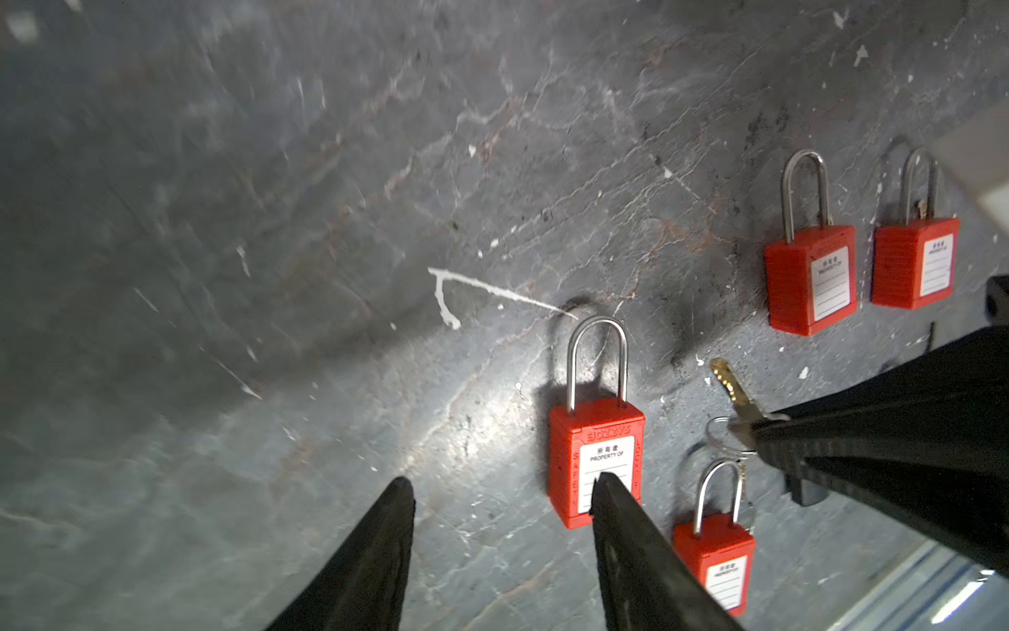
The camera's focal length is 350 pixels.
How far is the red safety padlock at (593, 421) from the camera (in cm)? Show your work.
True size ~ 4.2 cm
Edge pixels: (549, 421), (644, 423)
Apparent size = sqrt((644 - 549)**2 + (423 - 421)**2) = 95 px
Depth = focal length * true size / apparent size = 350 * 4.2 / 95 = 15.5 cm
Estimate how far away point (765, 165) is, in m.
0.183
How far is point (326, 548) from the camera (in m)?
0.144
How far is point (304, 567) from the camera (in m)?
0.142
